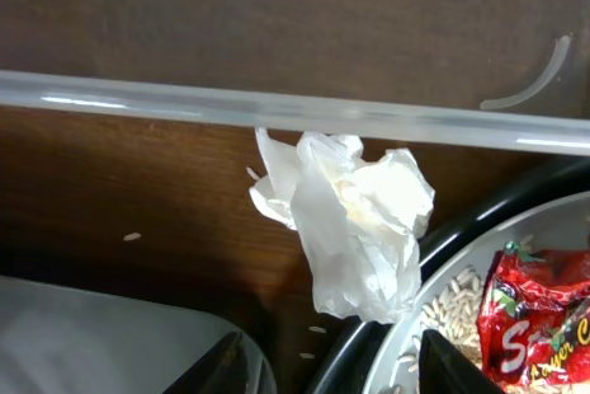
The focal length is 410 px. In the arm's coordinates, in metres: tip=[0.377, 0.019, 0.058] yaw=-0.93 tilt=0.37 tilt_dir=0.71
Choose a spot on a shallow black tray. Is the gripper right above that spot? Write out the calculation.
Shallow black tray: at (570, 176)
Where the gripper would land: (338, 277)
Error right in the picture ≈ 0.077 m
Error up in the picture ≈ 0.042 m
Picture right, in the arm's axes = (cos(yaw), sin(yaw)) = (cos(-0.93), sin(-0.93)) = (0.598, -0.802)
Picture up, in the arm's axes = (-sin(yaw), cos(yaw)) = (0.802, 0.598)
Move = error right · picture right + error up · picture up = 0.077 · (0.598, -0.802) + 0.042 · (0.802, 0.598) = (0.080, -0.037) m
New position = tip + move = (0.377, 0.019) + (0.080, -0.037) = (0.457, -0.018) m
Length of the move = √(0.080² + (-0.037)²) = 0.088 m
Lined up (within 0.02 m)? 0.088 ≥ 0.02, so no
